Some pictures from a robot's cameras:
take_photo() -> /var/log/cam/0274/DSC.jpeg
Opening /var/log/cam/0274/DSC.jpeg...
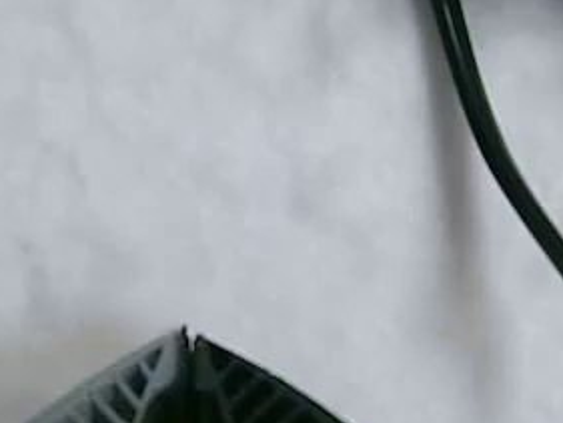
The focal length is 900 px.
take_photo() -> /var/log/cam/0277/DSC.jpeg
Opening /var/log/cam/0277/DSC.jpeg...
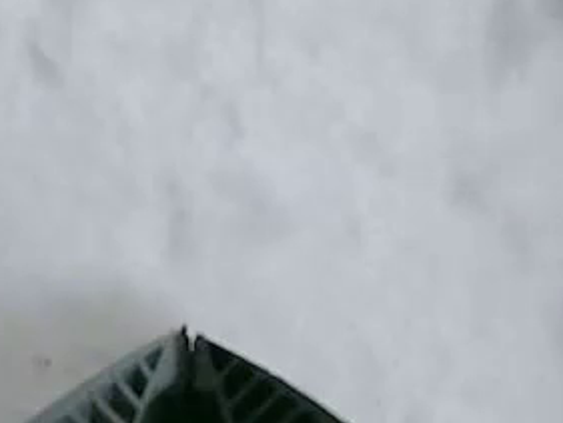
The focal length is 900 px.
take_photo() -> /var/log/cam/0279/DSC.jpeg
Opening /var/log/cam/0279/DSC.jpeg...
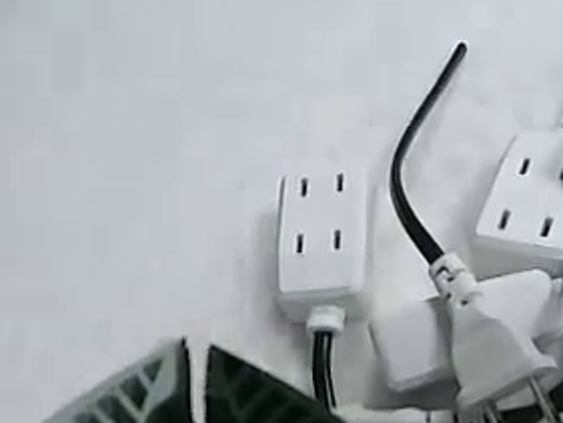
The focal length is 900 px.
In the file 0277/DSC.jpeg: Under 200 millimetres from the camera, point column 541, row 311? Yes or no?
Yes

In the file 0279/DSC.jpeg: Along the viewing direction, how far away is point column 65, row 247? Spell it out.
Three hundred thirty-nine millimetres

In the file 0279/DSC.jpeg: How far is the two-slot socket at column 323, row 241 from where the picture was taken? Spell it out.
Two hundred seventy-seven millimetres

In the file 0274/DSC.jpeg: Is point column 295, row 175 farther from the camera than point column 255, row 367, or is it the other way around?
Point column 295, row 175

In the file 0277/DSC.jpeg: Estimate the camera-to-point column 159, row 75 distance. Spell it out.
One hundred fifty millimetres

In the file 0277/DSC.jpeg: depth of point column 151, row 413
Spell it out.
One hundred nine millimetres

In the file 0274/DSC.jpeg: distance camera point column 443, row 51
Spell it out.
One hundred forty-five millimetres

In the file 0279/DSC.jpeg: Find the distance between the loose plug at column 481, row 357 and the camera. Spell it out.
Two hundred twenty-nine millimetres

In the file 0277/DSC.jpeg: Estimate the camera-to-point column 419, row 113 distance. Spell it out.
One hundred forty-four millimetres

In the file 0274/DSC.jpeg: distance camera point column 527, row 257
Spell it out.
One hundred thirty-nine millimetres

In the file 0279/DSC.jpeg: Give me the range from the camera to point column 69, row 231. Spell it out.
Three hundred forty-four millimetres

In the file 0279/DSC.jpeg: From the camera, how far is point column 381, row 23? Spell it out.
Three hundred fifty-eight millimetres

